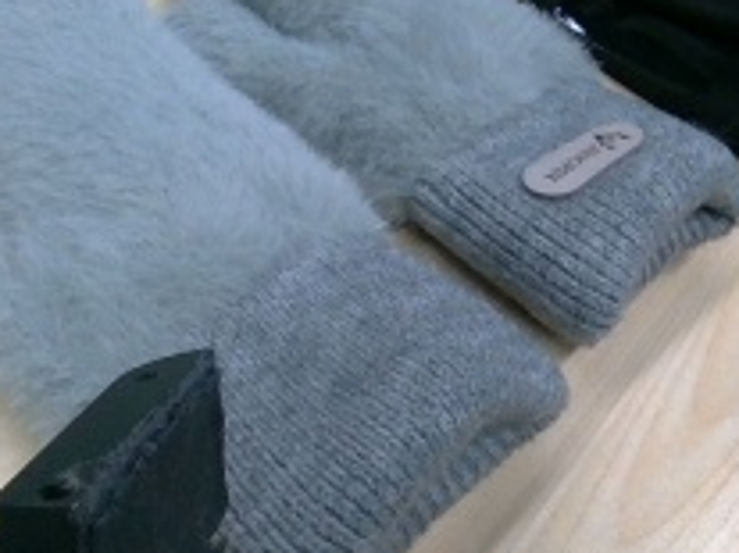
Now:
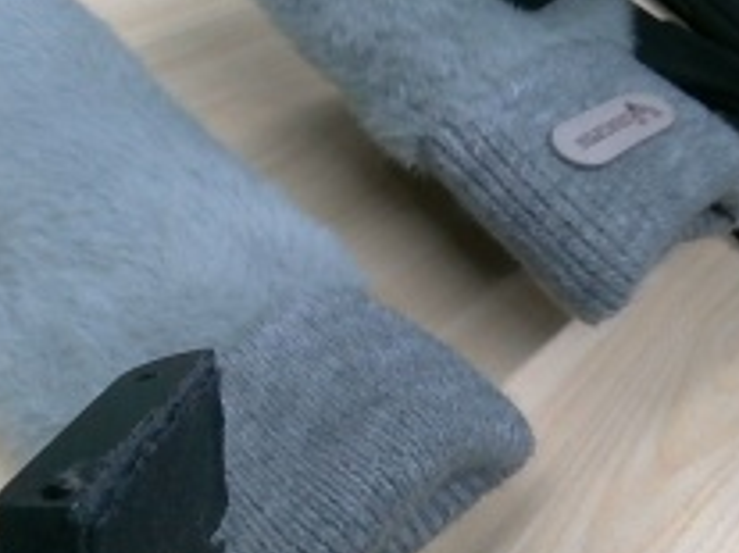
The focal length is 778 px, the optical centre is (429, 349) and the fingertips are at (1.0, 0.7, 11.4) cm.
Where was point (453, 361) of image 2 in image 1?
[483, 308]
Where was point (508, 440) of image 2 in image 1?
[543, 391]
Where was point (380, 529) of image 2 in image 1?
[411, 486]
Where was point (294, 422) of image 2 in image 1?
[316, 374]
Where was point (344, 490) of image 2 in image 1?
[372, 444]
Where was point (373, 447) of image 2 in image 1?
[401, 399]
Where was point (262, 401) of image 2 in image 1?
[281, 352]
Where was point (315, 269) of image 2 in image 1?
[333, 213]
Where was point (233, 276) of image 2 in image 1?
[247, 220]
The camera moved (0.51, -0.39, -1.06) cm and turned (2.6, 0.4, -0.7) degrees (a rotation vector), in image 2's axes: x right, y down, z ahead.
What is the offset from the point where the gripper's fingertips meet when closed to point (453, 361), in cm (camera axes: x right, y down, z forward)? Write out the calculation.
In image 1: (483, 308)
Lens distortion: small
Without the rotation = (483, 308) rotated by (-2.6, -0.4, 0.7) degrees = (478, 344)
Shift in x = 478 − 453 = 25 px
Pixels from centre = 478 − 429 = 49 px
Depth = (focal length × move right − pixels from centre × move ahead) / shift = (778 × 0.51 − 49 × (-1.06)) / 25 = (396.78 − (-51.94)) / 25 = 448.72 / 25 = 17.9 cm
Right of the camera = (x − centre x) × depth / focal length = (453 − 429) × 17.9 / 778 = 0.6 cm
Down from the camera = (y − centre y) × depth / focal length = (361 − 349) × 17.9 / 778 = 0.3 cm
Offset = (right, down, depth) − fingertips = (0.6, 0.3, 17.9) − (1.0, 0.7, 11.4) = (-0.4, -0.4, 6.5) cm
Between the fingers? no
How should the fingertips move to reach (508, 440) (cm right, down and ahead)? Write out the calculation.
In image 1: (543, 391)
Lens distortion: small
Without the rotation = (543, 391) rotated by (-2.6, -0.4, 0.7) degrees = (537, 428)
Shift in x = 537 − 508 = 29 px
Pixels from centre = 537 − 429 = 108 px
Depth = (focal length × move right − pixels from centre × move ahead) / shift = (778 × 0.51 − 108 × (-1.06)) / 29 = (396.78 − (-114.48)) / 29 = 511.26 / 29 = 17.6 cm
Right of the camera = (x − centre x) × depth / focal length = (508 − 429) × 17.6 / 778 = 1.8 cm
Down from the camera = (y − centre y) × depth / focal length = (440 − 349) × 17.6 / 778 = 2.1 cm
Offset = (right, down, depth) − fingertips = (1.8, 2.1, 17.6) − (1.0, 0.7, 11.4) = (0.8, 1.4, 6.2) cm
Between the fingers? no
